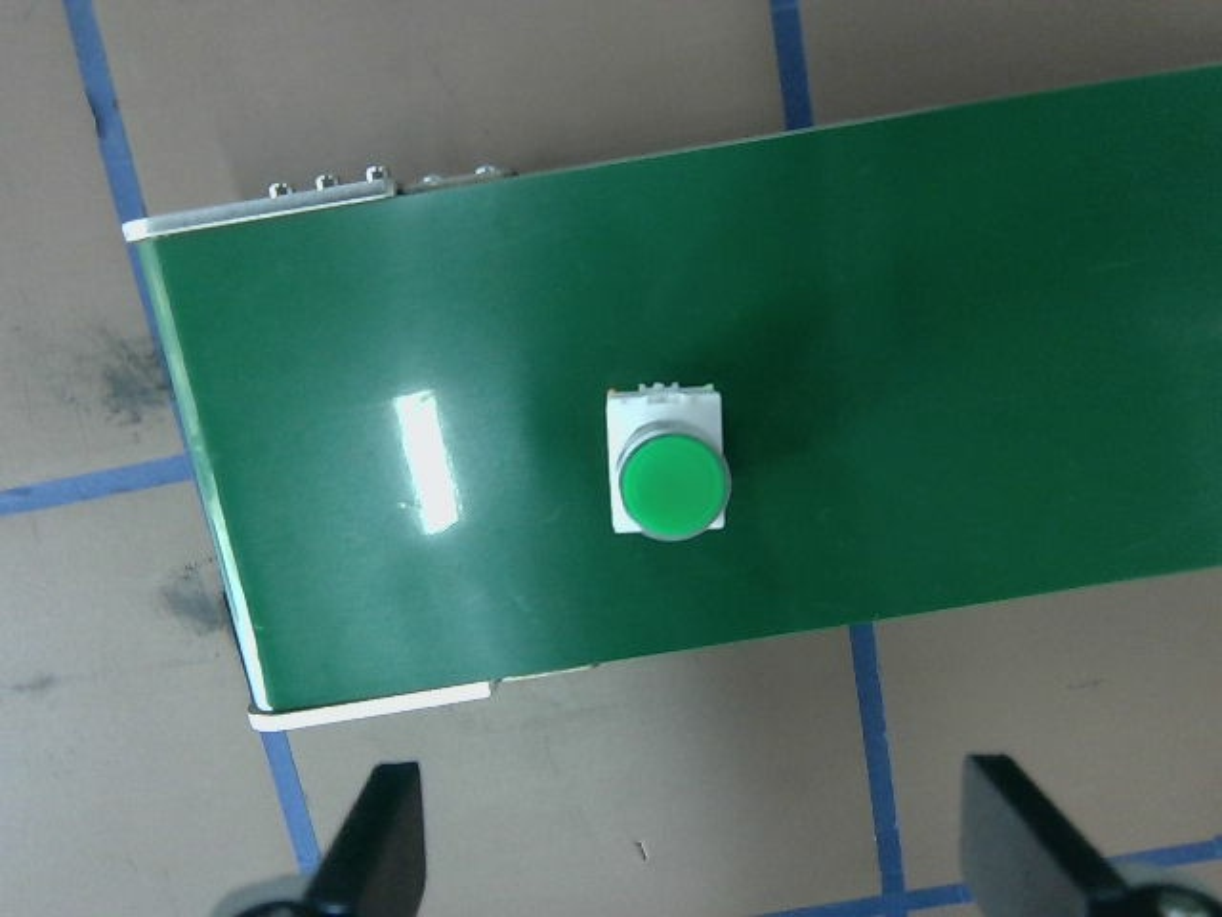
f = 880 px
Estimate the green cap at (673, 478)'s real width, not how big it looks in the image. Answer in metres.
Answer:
0.026 m
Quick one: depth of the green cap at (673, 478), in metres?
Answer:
0.217 m
